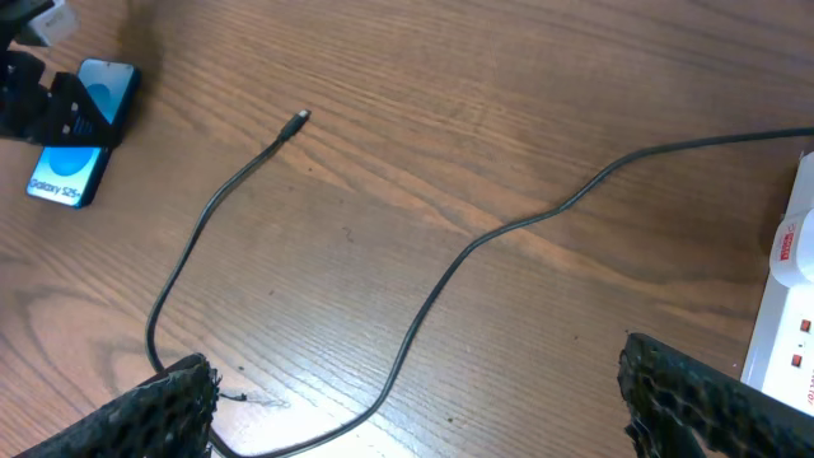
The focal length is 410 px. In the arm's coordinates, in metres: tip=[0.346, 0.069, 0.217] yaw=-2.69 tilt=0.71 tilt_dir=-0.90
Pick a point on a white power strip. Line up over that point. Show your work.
White power strip: pixel (779, 368)
Spot straight below the gripper: (457, 350)
Offset right in the image ≈ 0.194 m
Offset up in the image ≈ -0.007 m
Image right, in the arm's axes = (cos(yaw), sin(yaw)) = (cos(-2.69), sin(-2.69)) = (-0.900, -0.436)
Image up, in the arm's axes = (-sin(yaw), cos(yaw)) = (0.436, -0.900)
Move = offset right × image right + offset up × image up = 0.194 × (-0.900, -0.436) + (-0.007) × (0.436, -0.900) = (-0.178, -0.078) m
Target = tip + move = (0.346, 0.069) + (-0.178, -0.078) = (0.168, -0.009) m
Distance to move = √((-0.178)² + (-0.078)²) = 0.194 m
Already lined up (within 0.02 m)? 0.194 ≥ 0.02, so no
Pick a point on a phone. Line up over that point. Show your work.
Phone: pixel (66, 177)
Spot straight below the gripper: (457, 350)
Offset right in the image ≈ -0.369 m
Offset up in the image ≈ 0.153 m
Image right, in the arm's axes = (cos(yaw), sin(yaw)) = (cos(-2.69), sin(-2.69)) = (-0.900, -0.436)
Image up, in the arm's axes = (-sin(yaw), cos(yaw)) = (0.436, -0.900)
Move = offset right × image right + offset up × image up = -0.369 × (-0.900, -0.436) + 0.153 × (0.436, -0.900) = (0.399, 0.023) m
Target = tip + move = (0.346, 0.069) + (0.399, 0.023) = (0.745, 0.092) m
Distance to move = √(0.399² + 0.023²) = 0.400 m
Already lined up (within 0.02 m)? 0.400 ≥ 0.02, so no
